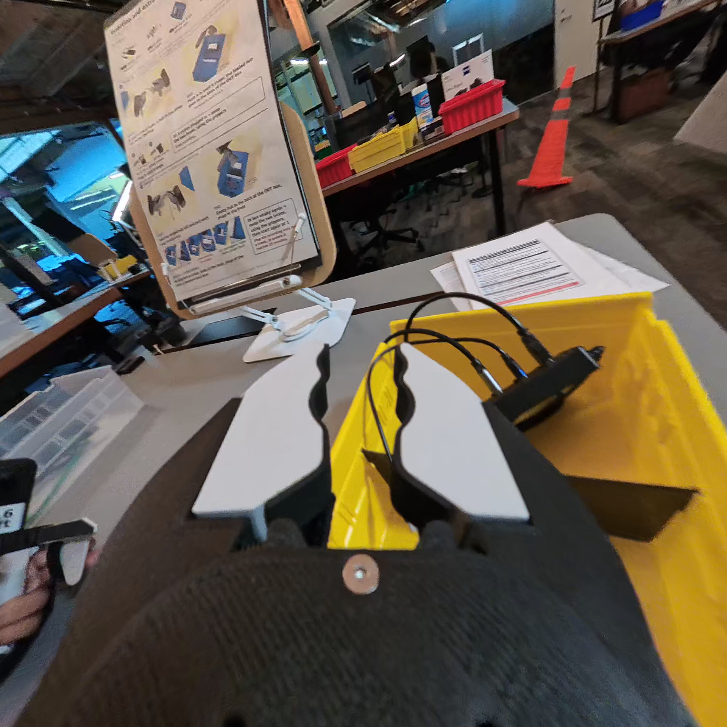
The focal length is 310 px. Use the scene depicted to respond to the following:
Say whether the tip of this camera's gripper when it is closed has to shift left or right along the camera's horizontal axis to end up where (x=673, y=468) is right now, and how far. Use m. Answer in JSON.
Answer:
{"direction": "right", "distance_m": 0.185}

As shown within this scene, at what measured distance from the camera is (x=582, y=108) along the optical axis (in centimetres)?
393.2

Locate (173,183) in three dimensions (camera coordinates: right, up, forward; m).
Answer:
(-0.289, 0.274, 0.465)

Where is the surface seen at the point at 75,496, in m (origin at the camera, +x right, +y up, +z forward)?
(-0.460, -0.212, 0.486)

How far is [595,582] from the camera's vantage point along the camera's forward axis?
5.4cm

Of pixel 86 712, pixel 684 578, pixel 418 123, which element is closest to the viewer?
pixel 86 712

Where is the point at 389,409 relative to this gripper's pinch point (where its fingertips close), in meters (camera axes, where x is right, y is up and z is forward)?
(0.025, -0.051, 0.145)

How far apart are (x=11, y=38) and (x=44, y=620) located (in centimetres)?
662.8

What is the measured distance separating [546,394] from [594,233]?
429 millimetres

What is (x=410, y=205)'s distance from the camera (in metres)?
3.575

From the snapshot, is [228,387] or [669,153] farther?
[669,153]

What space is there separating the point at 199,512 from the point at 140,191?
2.022 ft

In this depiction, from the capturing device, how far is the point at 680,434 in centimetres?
17.6

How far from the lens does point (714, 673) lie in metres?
0.141

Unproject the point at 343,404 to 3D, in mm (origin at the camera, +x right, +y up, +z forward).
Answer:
(-27, -56, 416)

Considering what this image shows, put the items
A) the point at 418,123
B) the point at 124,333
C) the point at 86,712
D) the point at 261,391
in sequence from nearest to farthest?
the point at 86,712 → the point at 261,391 → the point at 418,123 → the point at 124,333

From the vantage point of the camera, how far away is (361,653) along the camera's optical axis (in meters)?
0.042

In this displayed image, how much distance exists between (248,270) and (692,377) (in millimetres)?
484

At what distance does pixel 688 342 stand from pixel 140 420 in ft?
2.678

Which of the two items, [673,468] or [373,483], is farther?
[373,483]

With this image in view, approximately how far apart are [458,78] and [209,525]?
2.270 meters

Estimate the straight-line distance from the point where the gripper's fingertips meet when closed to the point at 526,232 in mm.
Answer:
584

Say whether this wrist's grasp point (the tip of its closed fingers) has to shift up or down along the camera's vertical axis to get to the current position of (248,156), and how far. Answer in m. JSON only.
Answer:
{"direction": "up", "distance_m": 0.272}

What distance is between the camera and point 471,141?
142.7cm

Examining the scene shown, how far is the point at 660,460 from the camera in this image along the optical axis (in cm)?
19.7

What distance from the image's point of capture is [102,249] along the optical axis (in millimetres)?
2375

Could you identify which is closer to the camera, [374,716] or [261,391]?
[374,716]
